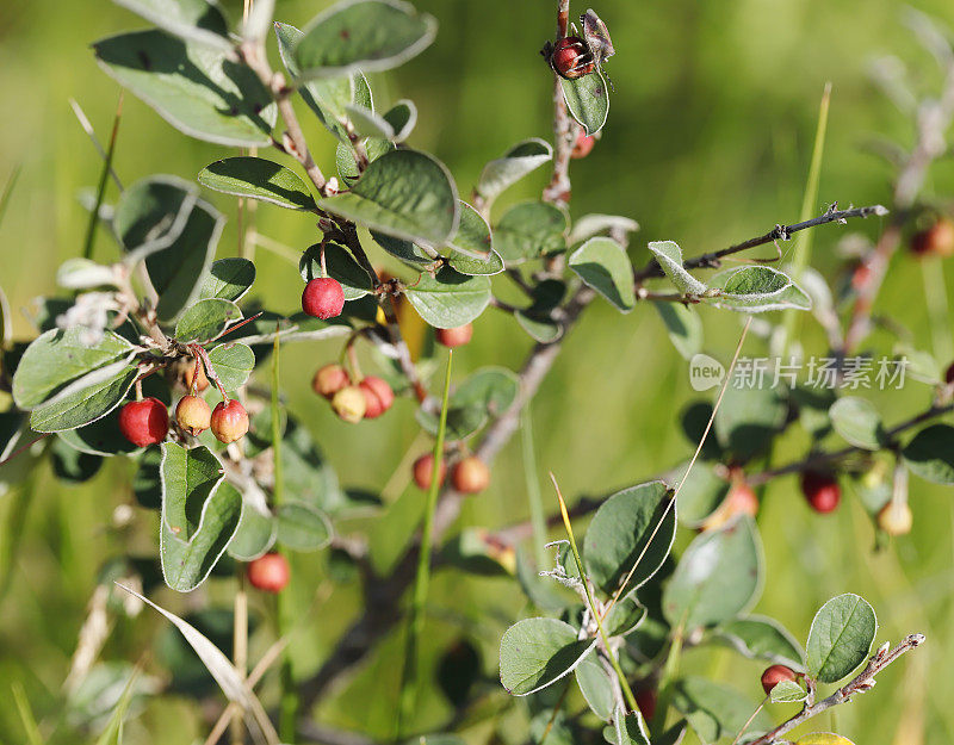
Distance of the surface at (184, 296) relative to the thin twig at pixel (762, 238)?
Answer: 8.9 cm
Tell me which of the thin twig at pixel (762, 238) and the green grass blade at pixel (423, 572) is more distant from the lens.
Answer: the green grass blade
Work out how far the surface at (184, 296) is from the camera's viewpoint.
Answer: 19.7 cm
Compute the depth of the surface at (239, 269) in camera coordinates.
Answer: 20.4 cm
